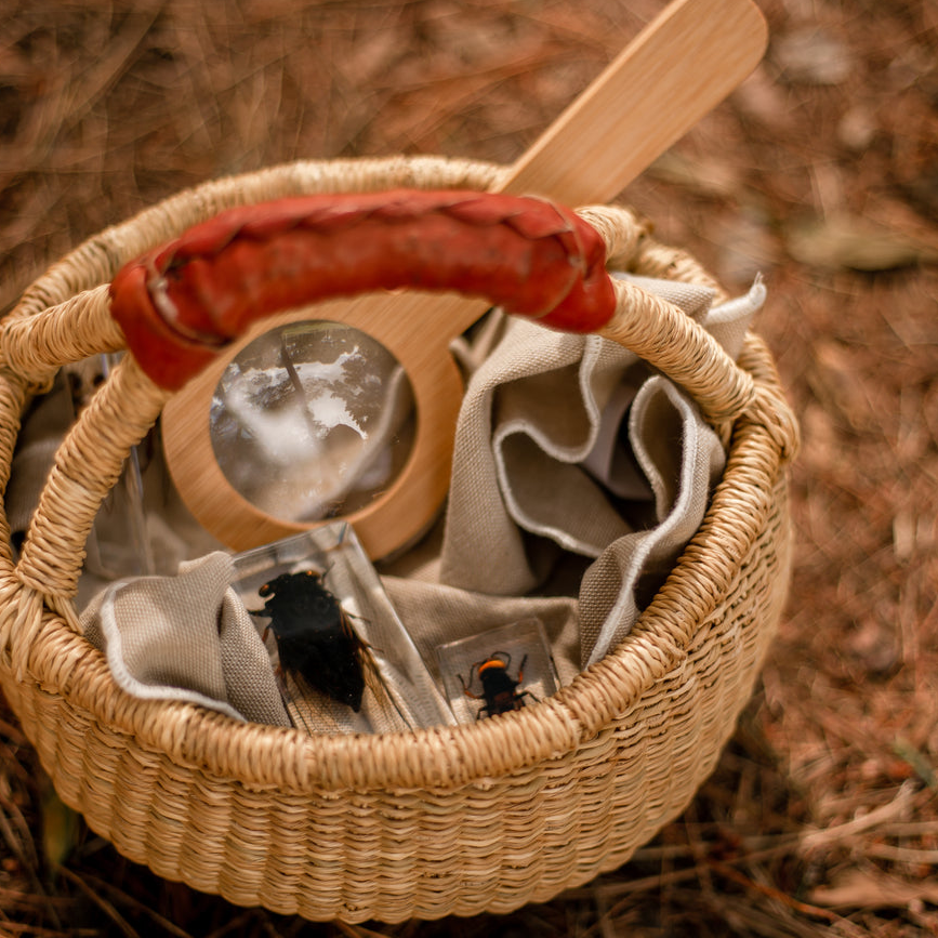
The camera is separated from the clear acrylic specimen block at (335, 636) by 354 mm.
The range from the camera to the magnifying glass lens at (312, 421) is 387 mm.
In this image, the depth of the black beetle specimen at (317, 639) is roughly 353 mm.
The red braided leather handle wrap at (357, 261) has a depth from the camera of 268 mm.
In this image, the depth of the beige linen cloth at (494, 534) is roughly 381 mm.
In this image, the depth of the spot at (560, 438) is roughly 391 mm.
